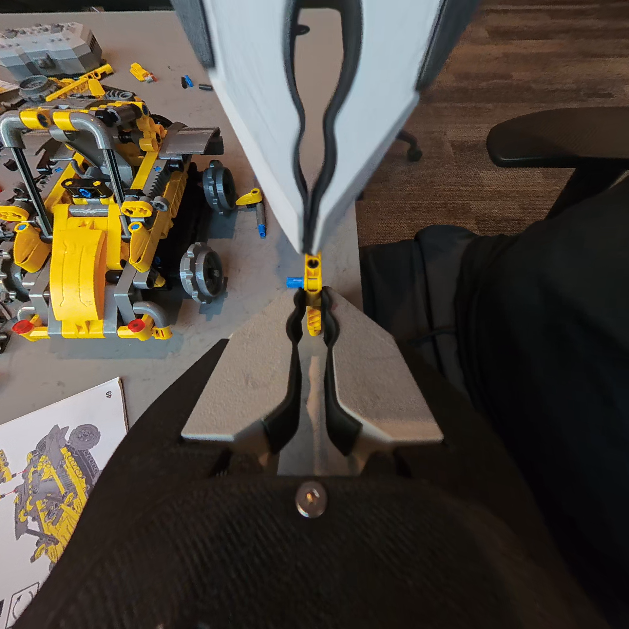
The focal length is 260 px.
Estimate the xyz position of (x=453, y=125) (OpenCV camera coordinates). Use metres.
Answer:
(0.728, -0.987, 1.382)

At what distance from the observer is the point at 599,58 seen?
5.391 feet

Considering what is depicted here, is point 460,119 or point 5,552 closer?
point 5,552

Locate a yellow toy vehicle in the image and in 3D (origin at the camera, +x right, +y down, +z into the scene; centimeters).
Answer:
(88, 217), at (-13.3, -5.7, 15.5)

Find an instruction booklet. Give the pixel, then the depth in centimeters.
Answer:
[50, 476], 14.2 centimeters

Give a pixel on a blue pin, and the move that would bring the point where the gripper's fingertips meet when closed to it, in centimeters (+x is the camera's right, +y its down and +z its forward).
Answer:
[294, 282], offset (-0.9, 0.0, -2.9)

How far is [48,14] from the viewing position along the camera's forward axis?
1.364 ft

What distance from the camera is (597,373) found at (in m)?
0.156

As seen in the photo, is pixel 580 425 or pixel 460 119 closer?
pixel 580 425

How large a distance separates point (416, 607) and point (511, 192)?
5.058ft

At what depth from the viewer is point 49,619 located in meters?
0.040

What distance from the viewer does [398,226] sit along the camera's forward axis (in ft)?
3.628

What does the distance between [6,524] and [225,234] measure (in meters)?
0.207

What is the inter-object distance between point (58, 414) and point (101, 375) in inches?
1.11

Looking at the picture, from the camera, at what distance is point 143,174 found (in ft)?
0.545

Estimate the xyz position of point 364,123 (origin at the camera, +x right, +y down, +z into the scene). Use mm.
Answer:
(15, -59, 81)

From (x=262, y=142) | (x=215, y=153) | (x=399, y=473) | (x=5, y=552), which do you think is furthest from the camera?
(x=215, y=153)

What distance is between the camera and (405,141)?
1.205 metres

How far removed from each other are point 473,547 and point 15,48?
0.549 metres

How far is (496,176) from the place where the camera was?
3.994ft
